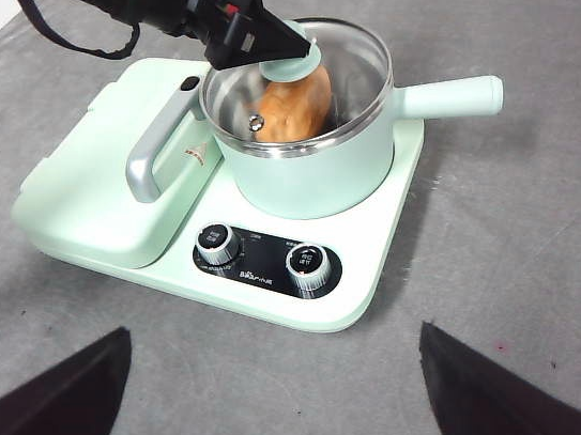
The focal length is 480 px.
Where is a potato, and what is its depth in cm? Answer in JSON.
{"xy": [293, 109], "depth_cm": 38.9}
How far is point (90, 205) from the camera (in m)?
0.438
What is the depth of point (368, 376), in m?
0.382
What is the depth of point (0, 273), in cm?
53.4
